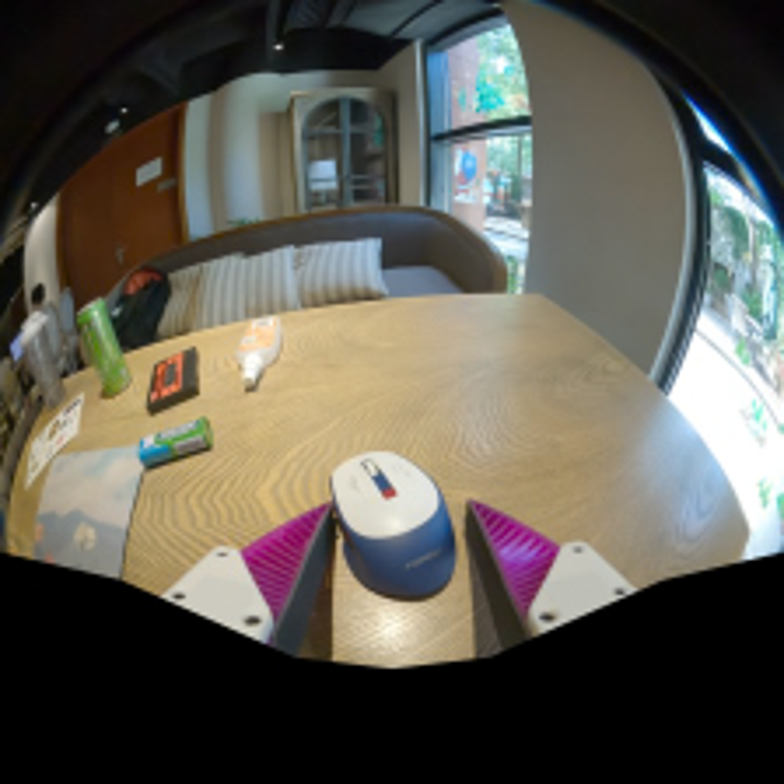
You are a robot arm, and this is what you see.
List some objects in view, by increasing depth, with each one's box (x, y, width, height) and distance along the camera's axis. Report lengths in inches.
1. green can: [140, 416, 74, 53]; 8.9 in
2. black and orange cassette: [147, 346, 53, 67]; 12.6 in
3. white glue bottle: [234, 315, 50, 77]; 14.1 in
4. striped pillow: [192, 245, 109, 84]; 39.7 in
5. striped pillow: [158, 262, 45, 78]; 39.7 in
6. striped pillow: [294, 238, 94, 70]; 41.7 in
7. brown sofa: [147, 206, 361, 92]; 49.5 in

